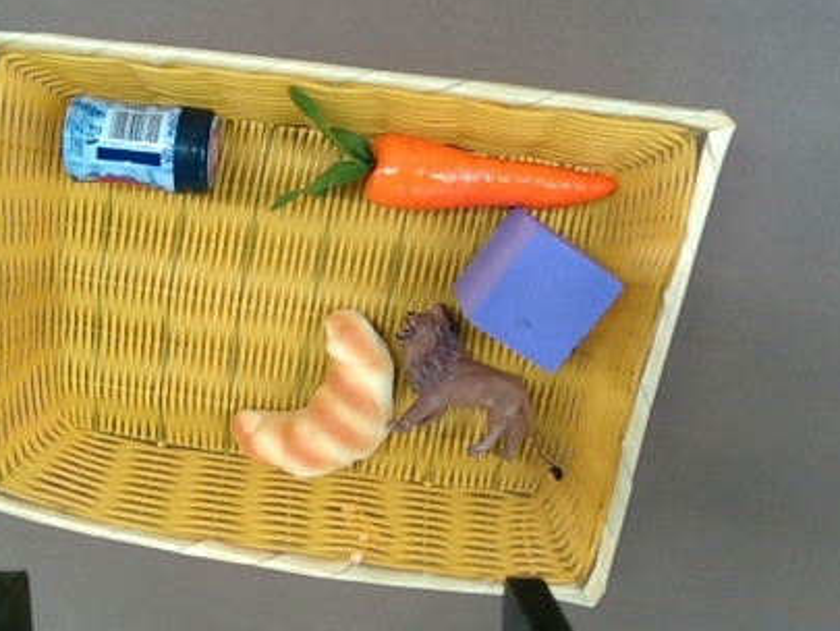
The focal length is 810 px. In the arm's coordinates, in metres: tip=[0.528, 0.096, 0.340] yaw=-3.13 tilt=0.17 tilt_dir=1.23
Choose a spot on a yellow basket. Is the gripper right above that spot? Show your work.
Yellow basket: pixel (137, 314)
Where the gripper would land: (338, 246)
Offset right in the image ≈ -0.128 m
Offset up in the image ≈ -0.044 m
Image right, in the arm's axes = (cos(yaw), sin(yaw)) = (cos(-3.13), sin(-3.13)) = (-1.000, -0.012)
Image up, in the arm's axes = (-sin(yaw), cos(yaw)) = (0.012, -1.000)
Move = offset right · image right + offset up · image up = -0.128 · (-1.000, -0.012) + (-0.044) · (0.012, -1.000) = (0.127, 0.046) m
New position = tip + move = (0.528, 0.096) + (0.127, 0.046) = (0.655, 0.142) m
Length of the move = √(0.127² + 0.046²) = 0.135 m
Lined up (within 0.02 m)? 0.135 ≥ 0.02, so no
